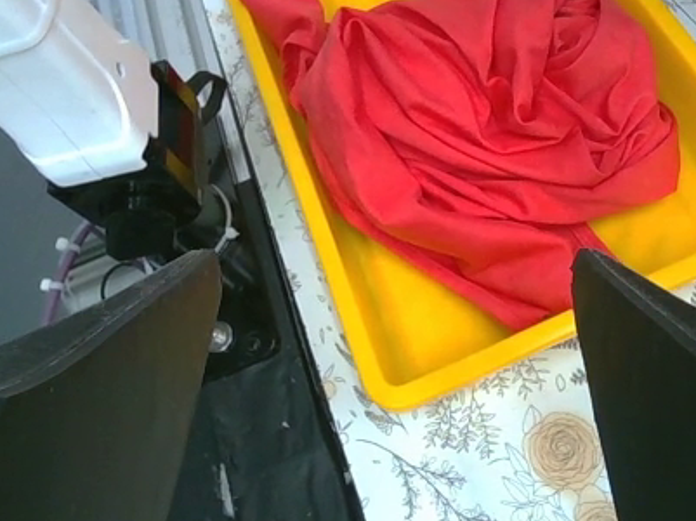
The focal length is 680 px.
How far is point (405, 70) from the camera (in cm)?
39.1
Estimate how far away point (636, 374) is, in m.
0.109
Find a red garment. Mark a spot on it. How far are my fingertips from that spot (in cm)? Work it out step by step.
Where the fingertips would meet: pixel (393, 267), depth ~ 14.9 cm
Red garment: pixel (486, 115), depth ~ 39.7 cm
Ahead = object depth - fingertip depth = 39.7 - 14.9 = 24.8 cm
Right of the fingertips ~ 5.2 cm
Down from the fingertips ~ -5.6 cm
Total distance = sqrt(ahead**2 + right**2 + down**2) = sqrt(24.8**2 + 5.2**2 + (-5.6)**2) = 26.0 cm
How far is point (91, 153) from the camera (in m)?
0.315
